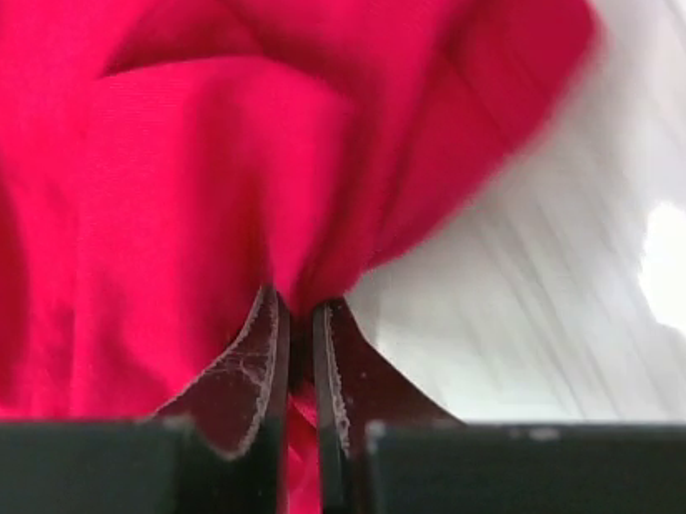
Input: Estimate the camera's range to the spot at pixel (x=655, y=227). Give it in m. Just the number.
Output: 0.128
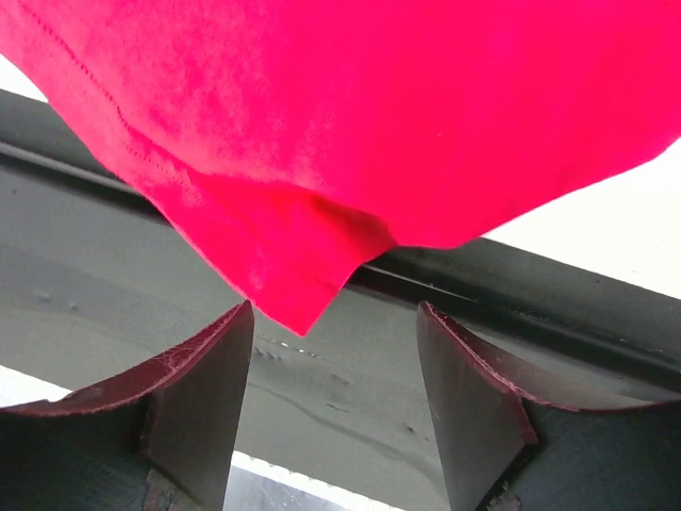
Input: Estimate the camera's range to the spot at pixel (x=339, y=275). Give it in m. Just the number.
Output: 0.155
